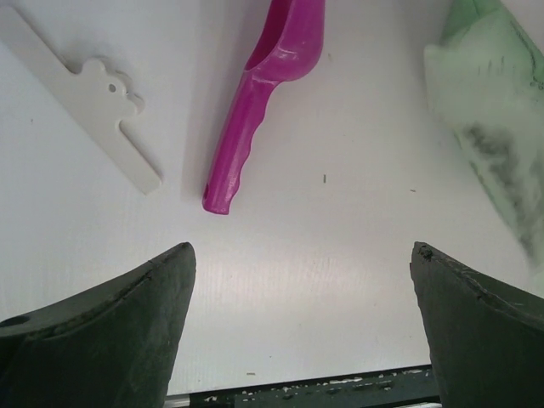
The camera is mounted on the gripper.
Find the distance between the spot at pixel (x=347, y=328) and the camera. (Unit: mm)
The spot at pixel (x=347, y=328) lies at roughly 379 millimeters from the camera.
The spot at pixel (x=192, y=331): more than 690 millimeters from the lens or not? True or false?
false
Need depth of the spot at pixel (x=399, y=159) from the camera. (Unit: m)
The spot at pixel (x=399, y=159) lies at roughly 0.351 meters from the camera.
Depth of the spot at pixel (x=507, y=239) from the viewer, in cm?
The distance between the lens and the spot at pixel (x=507, y=239) is 40.9 centimeters.
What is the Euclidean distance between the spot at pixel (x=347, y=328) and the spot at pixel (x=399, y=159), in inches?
The segment joining the spot at pixel (x=347, y=328) and the spot at pixel (x=399, y=159) has a length of 7.2 inches.
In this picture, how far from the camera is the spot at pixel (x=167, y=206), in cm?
The spot at pixel (x=167, y=206) is at a depth of 30.9 centimeters.
